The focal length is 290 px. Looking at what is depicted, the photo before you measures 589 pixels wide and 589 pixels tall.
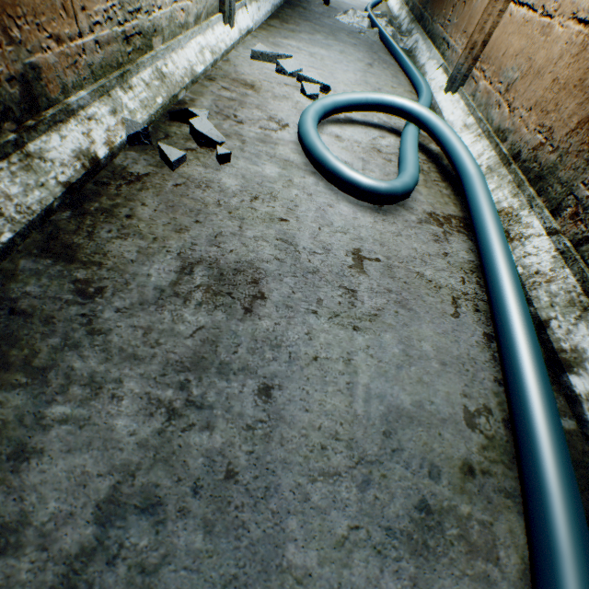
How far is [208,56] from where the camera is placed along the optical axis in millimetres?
1708

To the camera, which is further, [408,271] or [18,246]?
[408,271]

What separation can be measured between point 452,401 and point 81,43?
1.50 m

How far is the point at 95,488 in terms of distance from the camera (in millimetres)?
502

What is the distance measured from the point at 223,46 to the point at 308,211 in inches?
62.6

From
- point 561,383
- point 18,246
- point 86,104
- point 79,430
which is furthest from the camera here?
point 86,104

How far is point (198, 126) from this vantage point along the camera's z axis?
122 centimetres

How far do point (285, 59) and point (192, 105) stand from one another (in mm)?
1036

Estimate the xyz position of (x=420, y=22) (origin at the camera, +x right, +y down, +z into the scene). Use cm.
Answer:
(147, -319, 345)

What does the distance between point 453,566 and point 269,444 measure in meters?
0.40

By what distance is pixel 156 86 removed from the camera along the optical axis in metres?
1.28

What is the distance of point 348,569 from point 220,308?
0.58 metres

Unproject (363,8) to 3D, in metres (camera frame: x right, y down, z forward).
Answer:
(1.07, -4.40, 4.54)

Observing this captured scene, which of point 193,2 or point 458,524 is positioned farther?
point 193,2

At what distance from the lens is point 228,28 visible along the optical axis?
2.01 m

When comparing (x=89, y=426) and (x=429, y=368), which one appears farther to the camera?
(x=429, y=368)

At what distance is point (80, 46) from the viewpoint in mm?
911

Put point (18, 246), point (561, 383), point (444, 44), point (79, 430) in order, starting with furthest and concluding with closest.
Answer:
point (444, 44) → point (561, 383) → point (18, 246) → point (79, 430)

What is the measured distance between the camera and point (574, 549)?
1.67 ft

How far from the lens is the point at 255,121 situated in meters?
1.46

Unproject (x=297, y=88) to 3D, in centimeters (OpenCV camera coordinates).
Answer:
(2, -130, 186)

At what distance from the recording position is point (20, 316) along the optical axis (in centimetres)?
65

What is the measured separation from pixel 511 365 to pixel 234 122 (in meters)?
1.46
